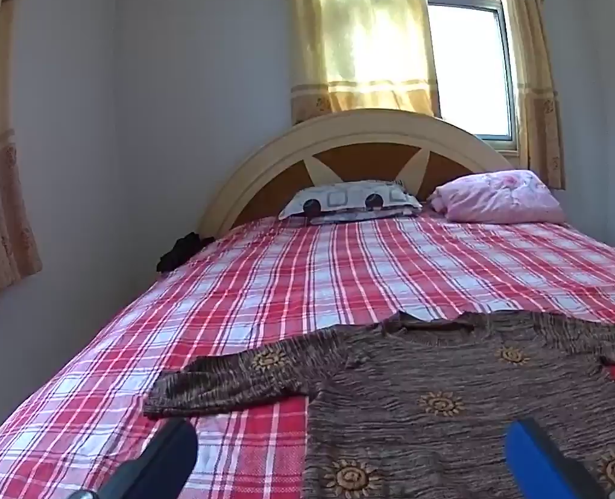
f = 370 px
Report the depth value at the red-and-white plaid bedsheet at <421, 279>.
33 inches

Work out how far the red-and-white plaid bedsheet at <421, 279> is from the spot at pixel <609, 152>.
82 inches

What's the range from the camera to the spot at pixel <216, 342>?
26 inches

